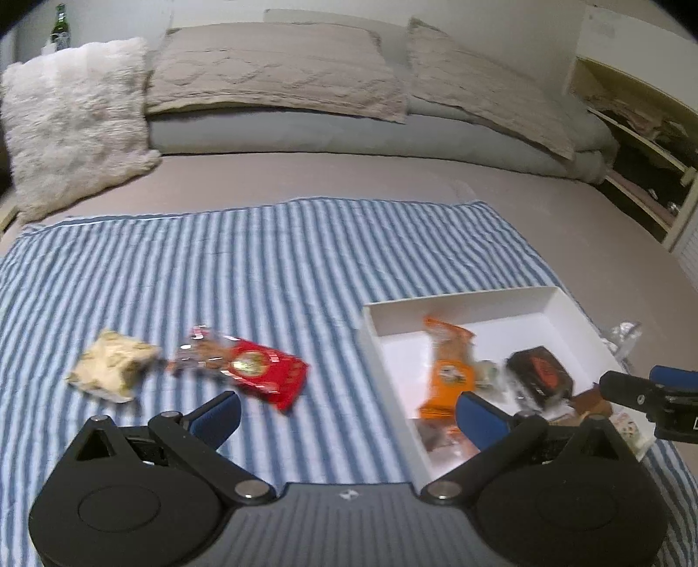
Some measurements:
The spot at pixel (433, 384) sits 287 millimetres from the camera.
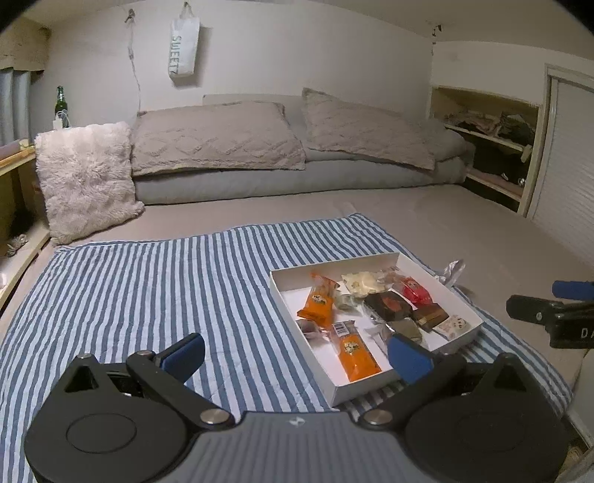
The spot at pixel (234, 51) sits 1014 millimetres from the camera.
